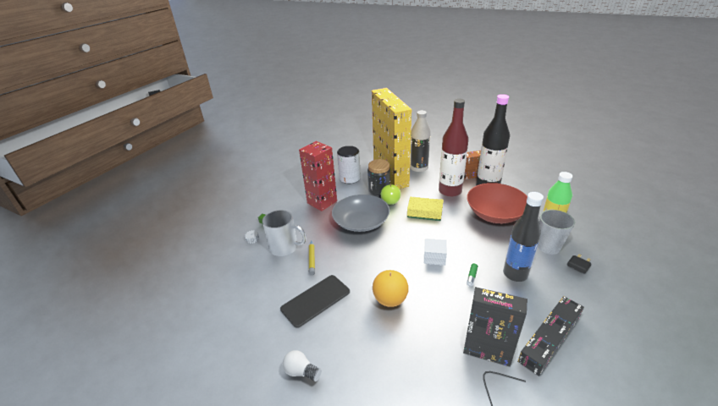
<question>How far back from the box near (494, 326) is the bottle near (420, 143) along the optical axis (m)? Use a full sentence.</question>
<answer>Depth-wise, the bottle near (420, 143) exceeds the box near (494, 326) by 0.59 m.</answer>
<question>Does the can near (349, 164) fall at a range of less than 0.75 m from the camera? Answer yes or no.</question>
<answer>No</answer>
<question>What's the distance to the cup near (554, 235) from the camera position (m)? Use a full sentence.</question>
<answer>The image puts the cup near (554, 235) at a depth of 0.97 m.</answer>
